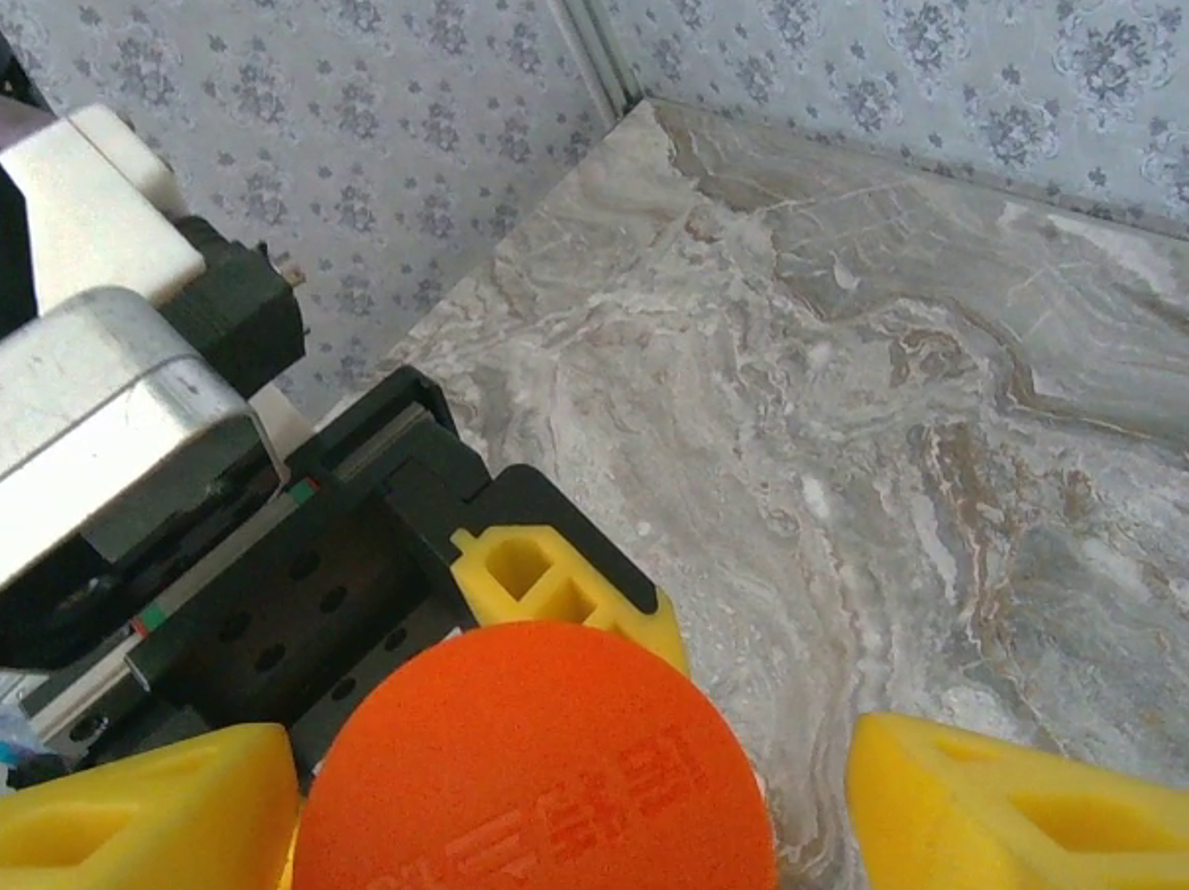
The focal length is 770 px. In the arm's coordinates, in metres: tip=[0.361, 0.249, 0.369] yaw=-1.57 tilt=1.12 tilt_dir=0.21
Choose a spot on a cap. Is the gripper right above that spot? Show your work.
Cap: pixel (531, 798)
Spot straight below the gripper: (571, 755)
Error right in the image: about 0.001 m
Error up in the image: about -0.007 m
Image right, in the arm's axes = (cos(yaw), sin(yaw)) = (cos(-1.57), sin(-1.57)) = (0.001, -1.000)
Image up, in the arm's axes = (-sin(yaw), cos(yaw)) = (1.000, 0.001)
Move = error right * image right + error up * image up = 0.001 * (0.001, -1.000) + (-0.007) * (1.000, 0.001) = (-0.007, -0.001) m
New position = tip + move = (0.361, 0.249) + (-0.007, -0.001) = (0.354, 0.248) m
Length of the move = sqrt((-0.007)^2 + (-0.001)^2) = 0.007 m
Lined up (within 0.02 m)? 0.007 < 0.02, so yes
